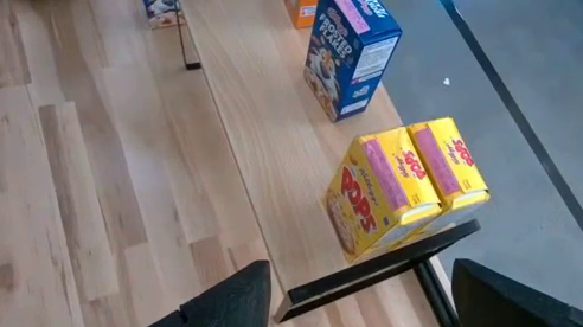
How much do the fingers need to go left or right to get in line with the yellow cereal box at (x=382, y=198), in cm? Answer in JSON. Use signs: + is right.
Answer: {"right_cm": 3}
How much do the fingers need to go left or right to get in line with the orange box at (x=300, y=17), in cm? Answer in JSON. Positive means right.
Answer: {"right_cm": -5}
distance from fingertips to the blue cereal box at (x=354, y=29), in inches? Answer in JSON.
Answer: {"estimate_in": 11}
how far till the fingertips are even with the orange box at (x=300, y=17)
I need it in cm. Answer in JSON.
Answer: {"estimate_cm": 41}
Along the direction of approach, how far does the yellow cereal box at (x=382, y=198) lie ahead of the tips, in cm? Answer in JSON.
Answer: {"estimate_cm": 17}
